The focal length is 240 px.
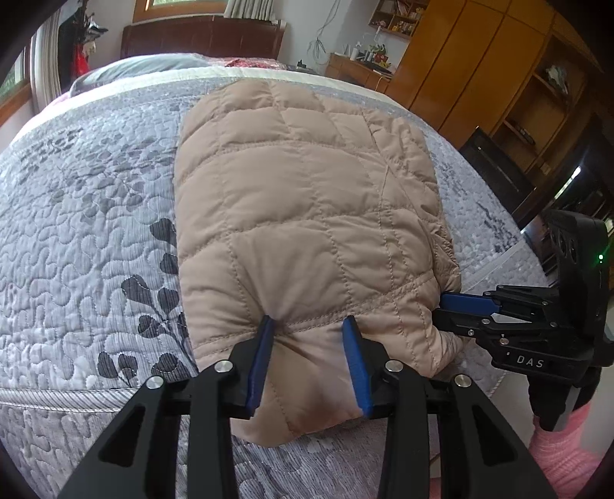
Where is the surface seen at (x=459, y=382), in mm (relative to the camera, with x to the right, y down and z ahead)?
(53, 42, 61)

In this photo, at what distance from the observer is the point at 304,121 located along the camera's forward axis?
0.154 m

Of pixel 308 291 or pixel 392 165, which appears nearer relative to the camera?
pixel 308 291

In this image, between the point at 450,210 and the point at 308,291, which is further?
the point at 450,210

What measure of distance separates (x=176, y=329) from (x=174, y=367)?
28 millimetres

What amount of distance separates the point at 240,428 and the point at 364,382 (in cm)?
6.9

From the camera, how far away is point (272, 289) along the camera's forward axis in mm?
112

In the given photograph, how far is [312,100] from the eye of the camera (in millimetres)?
167

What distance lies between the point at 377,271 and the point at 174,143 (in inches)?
11.75

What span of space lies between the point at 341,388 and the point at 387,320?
43 millimetres

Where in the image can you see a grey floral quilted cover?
[85,230]

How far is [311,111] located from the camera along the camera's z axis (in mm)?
162

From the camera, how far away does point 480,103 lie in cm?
102.1

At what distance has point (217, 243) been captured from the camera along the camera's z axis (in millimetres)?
118

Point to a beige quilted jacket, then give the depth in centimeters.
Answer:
(307, 200), 12.5 centimeters

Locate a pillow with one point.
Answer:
(146, 67)

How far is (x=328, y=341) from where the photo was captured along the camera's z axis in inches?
4.38

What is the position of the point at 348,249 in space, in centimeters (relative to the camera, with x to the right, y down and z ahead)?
(2.1, -0.6, 11.9)

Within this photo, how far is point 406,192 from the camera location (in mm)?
147

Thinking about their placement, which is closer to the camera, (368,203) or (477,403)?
(477,403)
